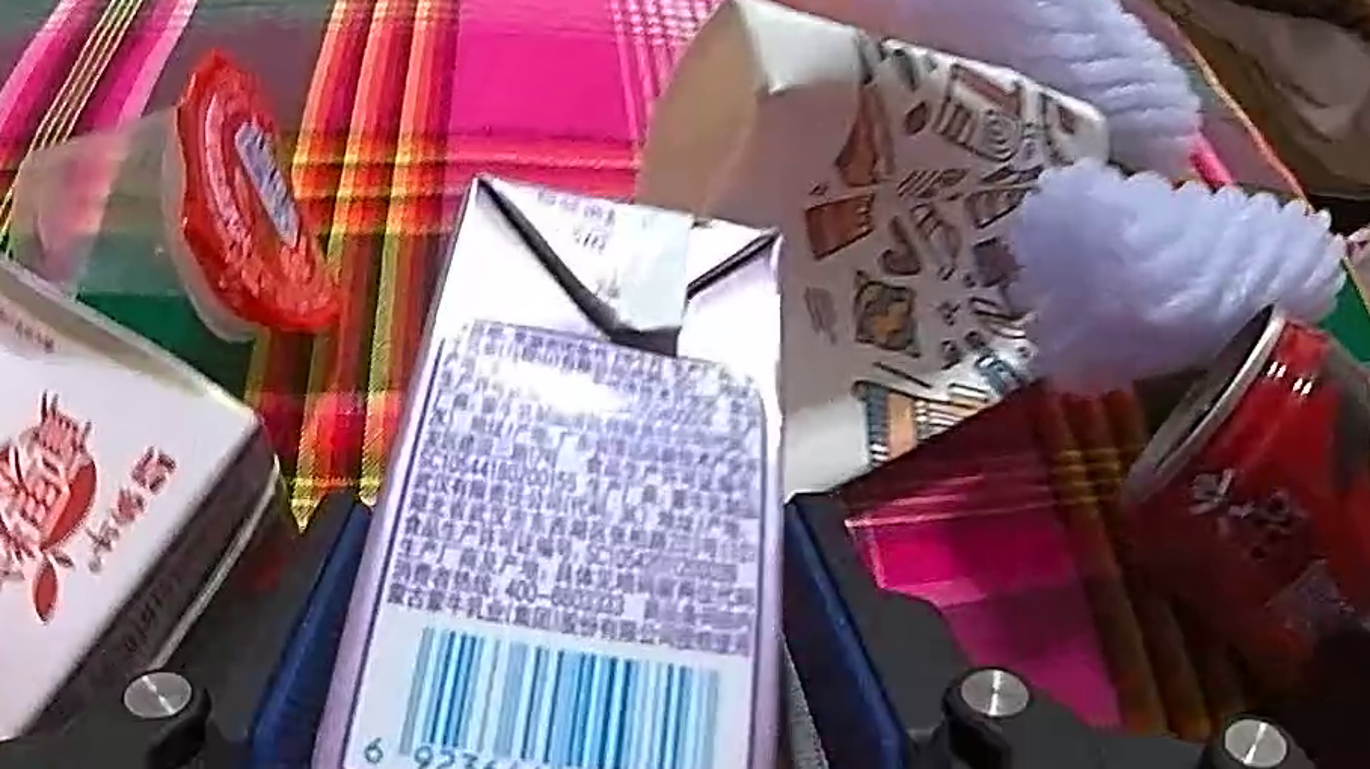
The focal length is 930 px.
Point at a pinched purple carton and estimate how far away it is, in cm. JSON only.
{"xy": [554, 682], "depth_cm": 7.5}
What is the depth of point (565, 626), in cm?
7.8
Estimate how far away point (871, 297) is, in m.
0.156
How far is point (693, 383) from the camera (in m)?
0.096
